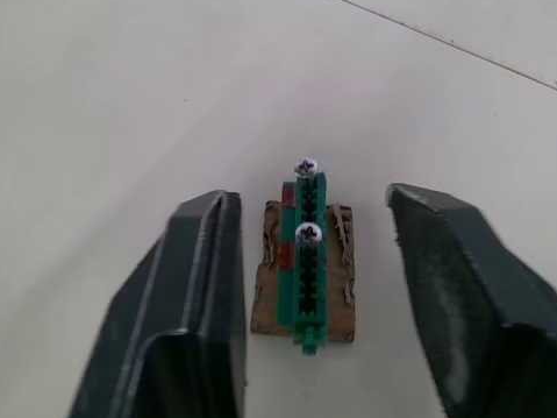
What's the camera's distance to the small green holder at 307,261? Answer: Depth: 11.0 centimeters.
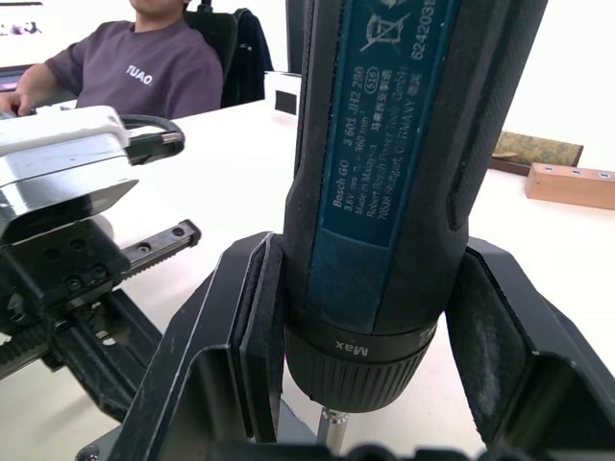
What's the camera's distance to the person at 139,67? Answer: Depth: 88.7 centimeters.
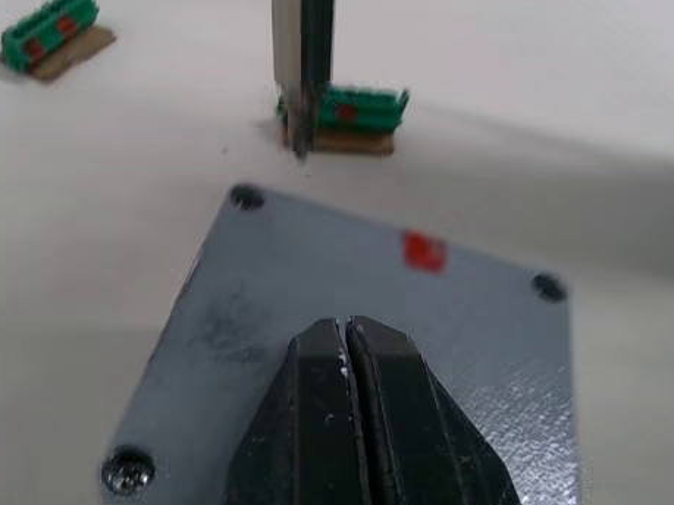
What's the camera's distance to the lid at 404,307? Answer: Depth: 11.3 centimeters.
